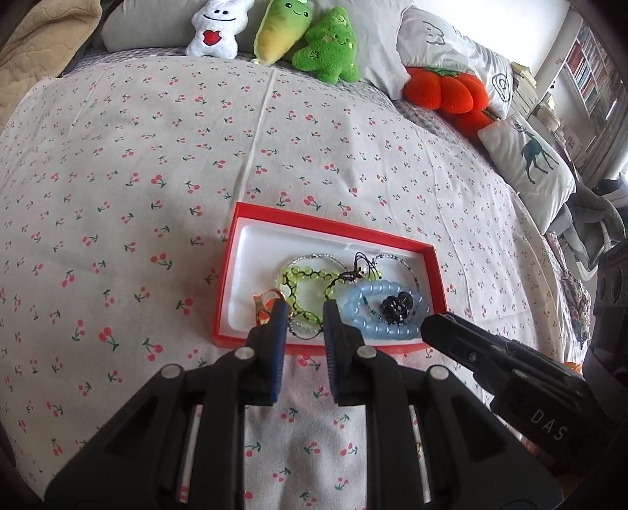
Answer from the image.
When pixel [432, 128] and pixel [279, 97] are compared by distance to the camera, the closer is pixel [279, 97].
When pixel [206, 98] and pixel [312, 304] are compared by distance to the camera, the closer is pixel [312, 304].
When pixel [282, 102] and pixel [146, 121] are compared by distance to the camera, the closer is pixel [146, 121].
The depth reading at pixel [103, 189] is 17cm.
